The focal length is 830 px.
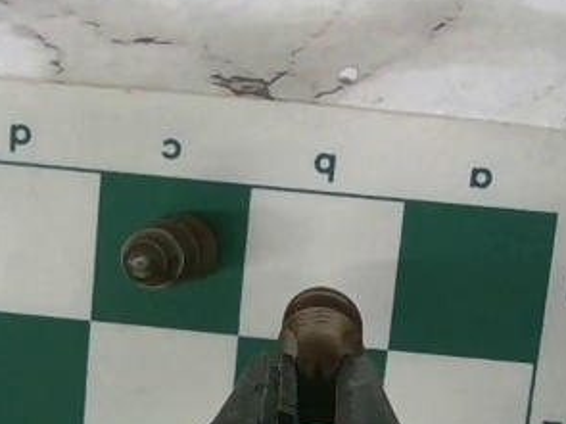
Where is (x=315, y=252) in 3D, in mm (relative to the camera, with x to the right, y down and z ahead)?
(8, 10, 204)

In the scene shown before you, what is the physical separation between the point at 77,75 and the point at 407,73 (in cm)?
8.0

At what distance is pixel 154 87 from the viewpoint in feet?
0.680

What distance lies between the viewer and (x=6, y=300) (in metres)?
0.213

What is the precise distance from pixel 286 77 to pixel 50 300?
80 mm

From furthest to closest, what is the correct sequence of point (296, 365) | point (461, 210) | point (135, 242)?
point (461, 210)
point (135, 242)
point (296, 365)

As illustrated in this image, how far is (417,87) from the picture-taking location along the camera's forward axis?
20.1 centimetres

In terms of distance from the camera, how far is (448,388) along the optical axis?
0.203m

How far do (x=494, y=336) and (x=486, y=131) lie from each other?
0.165ft

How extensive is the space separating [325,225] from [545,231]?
5.4 cm

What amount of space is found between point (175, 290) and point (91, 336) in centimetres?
2.5

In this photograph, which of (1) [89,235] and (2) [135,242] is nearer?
(2) [135,242]

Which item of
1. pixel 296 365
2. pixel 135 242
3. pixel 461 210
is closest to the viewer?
pixel 296 365

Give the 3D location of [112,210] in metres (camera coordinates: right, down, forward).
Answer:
(-0.041, 0.000, 0.209)

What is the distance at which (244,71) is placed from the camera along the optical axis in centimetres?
20.5

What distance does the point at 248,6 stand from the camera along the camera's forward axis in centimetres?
20.4

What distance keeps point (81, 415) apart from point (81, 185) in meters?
0.058

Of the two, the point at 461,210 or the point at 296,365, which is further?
the point at 461,210

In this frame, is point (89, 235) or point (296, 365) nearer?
point (296, 365)

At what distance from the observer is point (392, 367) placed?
204 mm

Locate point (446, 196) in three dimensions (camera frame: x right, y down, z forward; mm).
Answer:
(40, -4, 201)

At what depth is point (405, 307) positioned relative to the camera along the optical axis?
0.203 m

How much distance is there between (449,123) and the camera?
20.0cm
